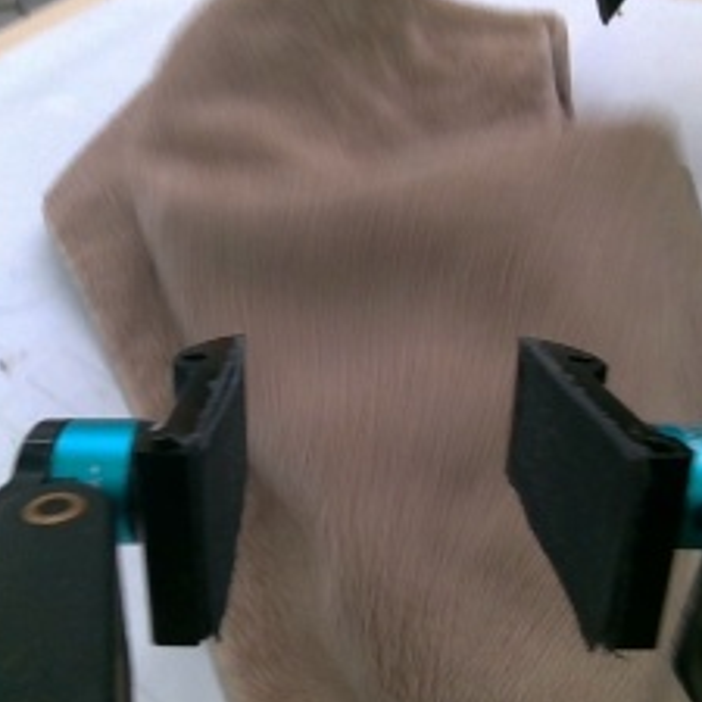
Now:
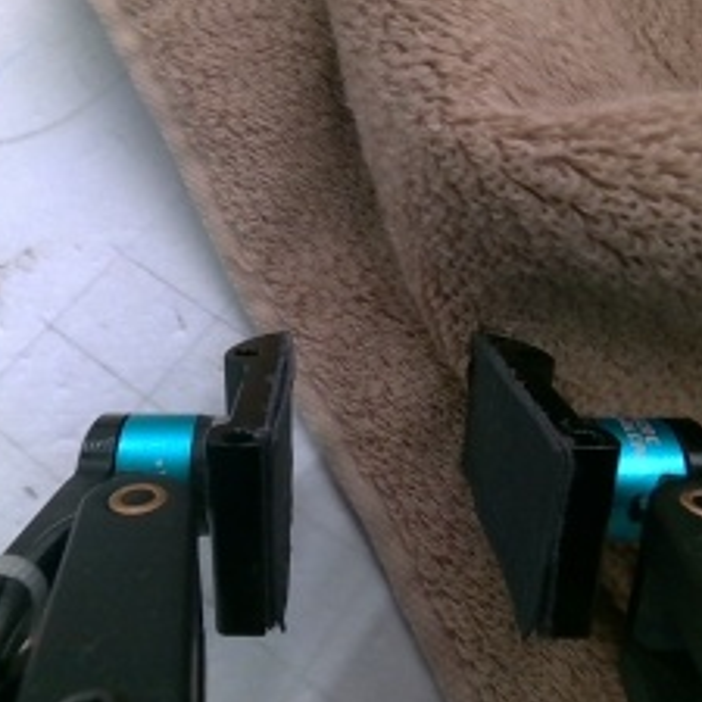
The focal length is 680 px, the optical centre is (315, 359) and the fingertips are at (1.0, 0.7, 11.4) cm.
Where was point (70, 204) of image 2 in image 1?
[45, 333]
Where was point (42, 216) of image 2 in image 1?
[32, 339]
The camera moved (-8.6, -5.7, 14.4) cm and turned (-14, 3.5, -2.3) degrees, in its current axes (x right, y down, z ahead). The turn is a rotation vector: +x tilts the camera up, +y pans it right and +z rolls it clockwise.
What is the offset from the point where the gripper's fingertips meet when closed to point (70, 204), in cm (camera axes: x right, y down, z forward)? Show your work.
Match in image 1: (45, 333)
Lens distortion: small
Corrected for the turn = (45, 333) rotated by (14, -3.5, 2.3) degrees = (-13, 146)
Disparity in x = -13 - 70 = -83 px
Pixels from centre = -13 - 315 = -328 px
Depth = (focal length × move right - pixels from centre × move ahead) / disparity = (680 × (-8.6) - (-328) × 14.4) / (-83) = (-5848 - (-4723.2)) / (-83) = -1124.8 / (-83) = 13.6 cm
Right of the camera = (x - centre x) × depth / focal length = (70 - 315) × 13.6 / 680 = -4.9 cm
Down from the camera = (y - centre y) × depth / focal length = (204 - 359) × 13.6 / 680 = -3.1 cm
From the fingertips = (right, down, depth) - fingertips = (-4.9, -3.1, 13.6) - (1.0, 0.7, 11.4) = (-5.9, -3.8, 2.2) cm
Between the fingers? no
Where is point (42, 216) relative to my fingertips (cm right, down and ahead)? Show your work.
Match in image 1: (32, 339)
Lens distortion: small
Corrected for the turn = (32, 339) rotated by (14, -3.5, 2.3) degrees = (-27, 152)
Disparity in x = -27 - 42 = -69 px
Pixels from centre = -27 - 315 = -342 px
Depth = (focal length × move right - pixels from centre × move ahead) / disparity = (680 × (-8.6) - (-342) × 14.4) / (-69) = (-5848 - (-4924.8)) / (-69) = -923.2 / (-69) = 13.4 cm
Right of the camera = (x - centre x) × depth / focal length = (42 - 315) × 13.4 / 680 = -5.4 cm
Down from the camera = (y - centre y) × depth / focal length = (216 - 359) × 13.4 / 680 = -2.8 cm
From the fingertips = (right, down, depth) - fingertips = (-5.4, -2.8, 13.4) - (1.0, 0.7, 11.4) = (-6.4, -3.5, 2.0) cm
Between the fingers? no
